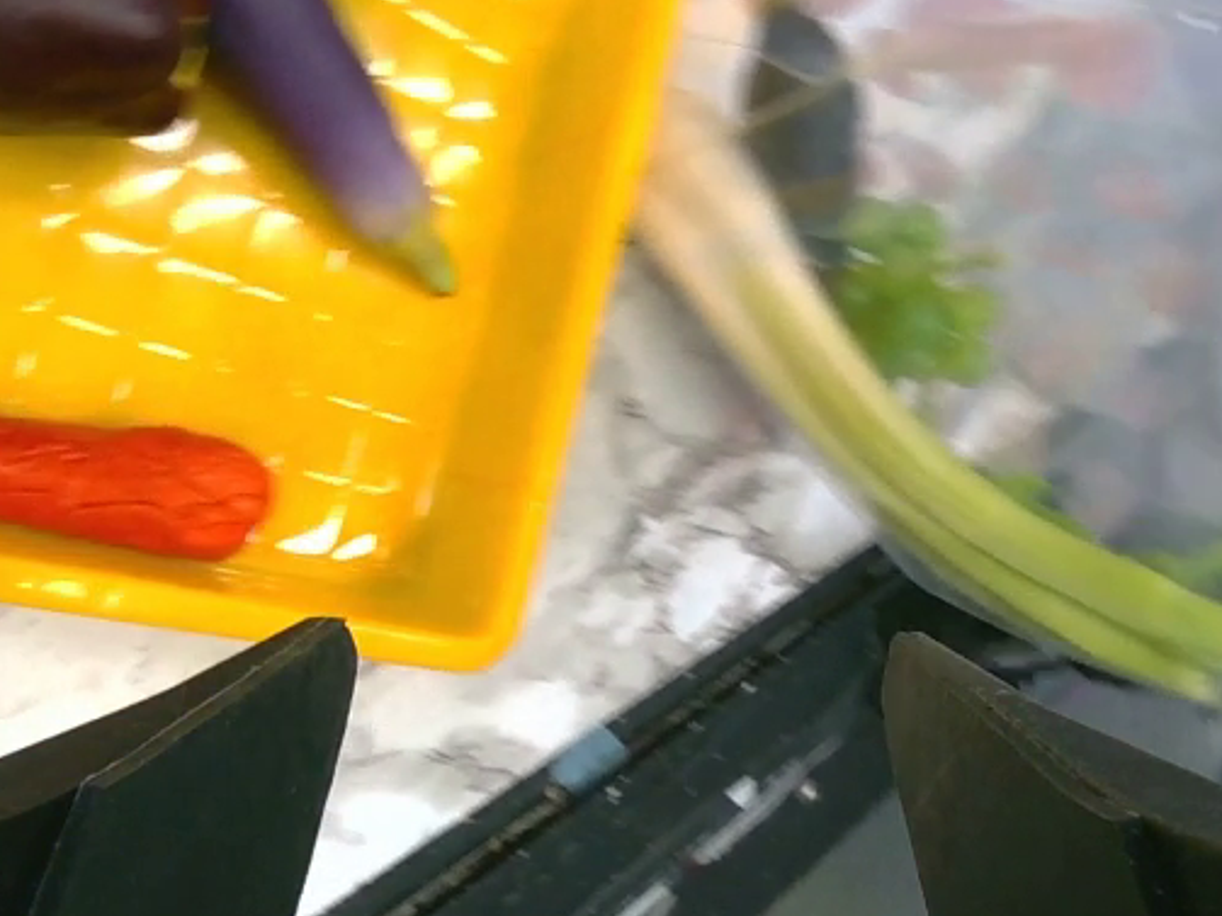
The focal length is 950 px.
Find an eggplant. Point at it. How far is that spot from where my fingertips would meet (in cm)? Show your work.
Where the fingertips would meet: at (609, 656), depth: about 14.9 cm
Eggplant: at (280, 37), depth: about 26.7 cm
Ahead = object depth - fingertip depth = 26.7 - 14.9 = 11.8 cm
Right of the fingertips: about -9.9 cm
Down from the fingertips: about -16.0 cm
Total distance = sqrt(ahead^2 + right^2 + down^2) = sqrt(11.8^2 + (-9.9)^2 + (-16.0)^2) = 22.2 cm
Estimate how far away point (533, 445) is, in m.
0.314
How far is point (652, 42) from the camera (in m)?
0.318
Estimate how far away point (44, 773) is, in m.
0.086
